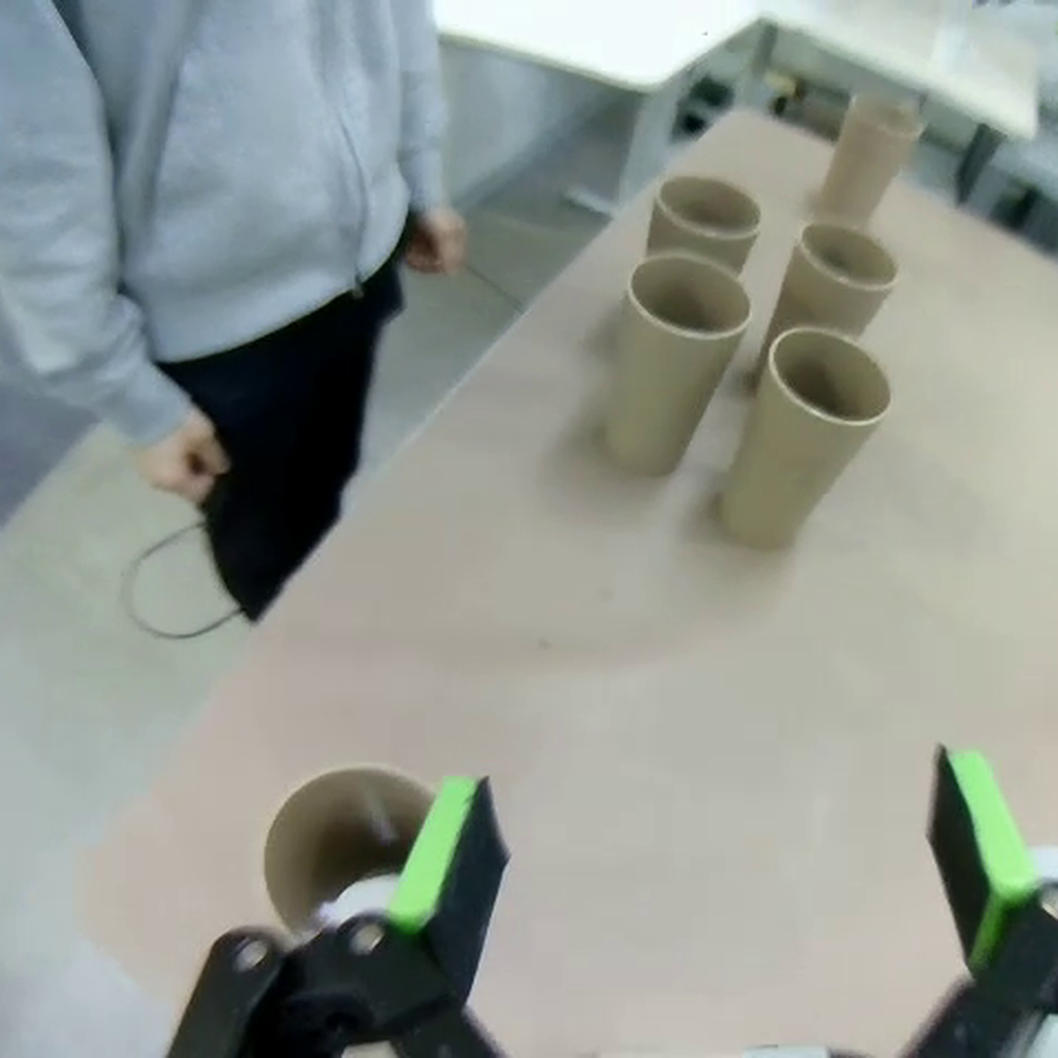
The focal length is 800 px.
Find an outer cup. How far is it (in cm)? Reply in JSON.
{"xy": [816, 441], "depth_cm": 49.0}
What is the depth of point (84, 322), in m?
0.467
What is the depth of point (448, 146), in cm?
200.2
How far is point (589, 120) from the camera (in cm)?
274.4
